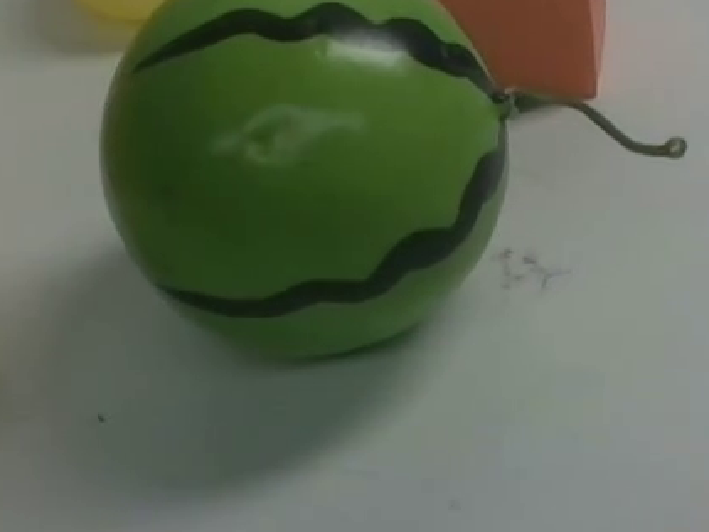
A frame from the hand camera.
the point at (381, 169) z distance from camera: 10.4 inches
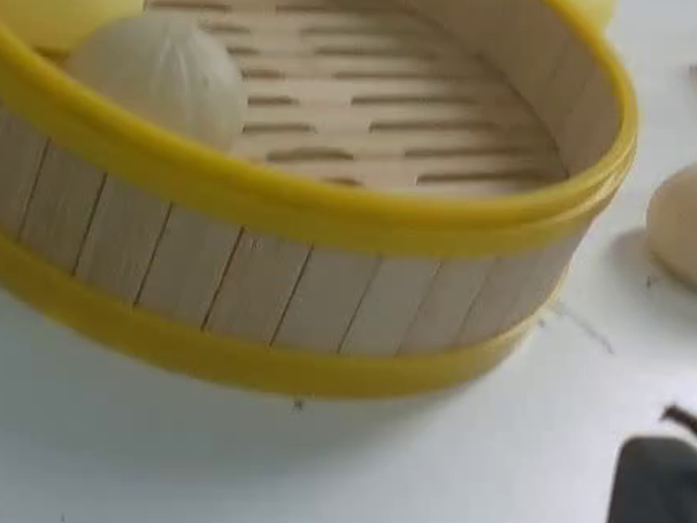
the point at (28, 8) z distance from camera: 16.1 inches
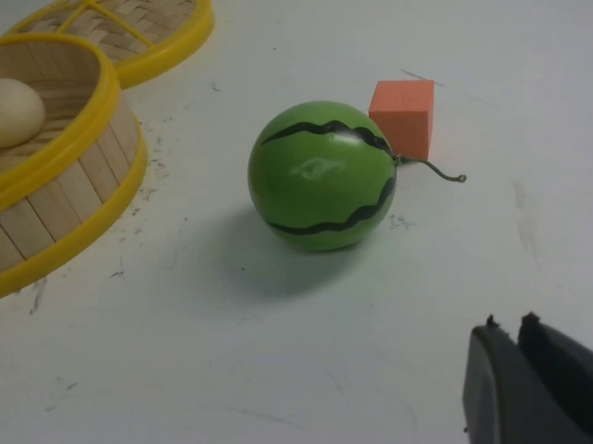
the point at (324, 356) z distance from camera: 10.2 inches
